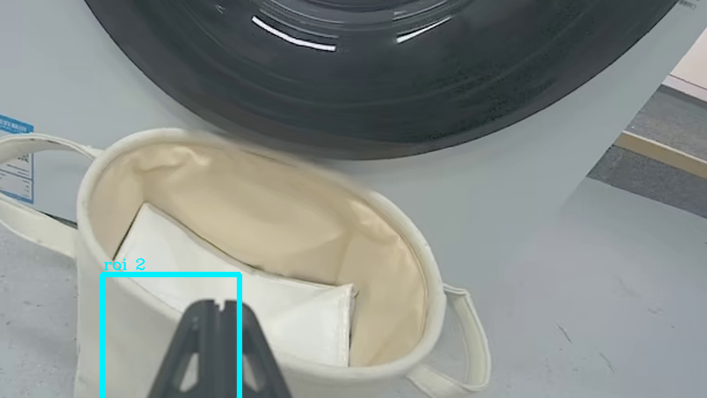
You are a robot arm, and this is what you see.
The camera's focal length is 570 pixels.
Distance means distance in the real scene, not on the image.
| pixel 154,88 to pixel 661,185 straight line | 1153 millimeters. |
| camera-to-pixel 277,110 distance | 499 millimeters. |
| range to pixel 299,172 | 565 millimeters. |
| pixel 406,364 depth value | 402 millimeters. |
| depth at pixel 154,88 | 527 millimeters. |
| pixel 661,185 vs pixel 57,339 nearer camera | Pixel 57,339. |
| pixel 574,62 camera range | 475 millimeters. |
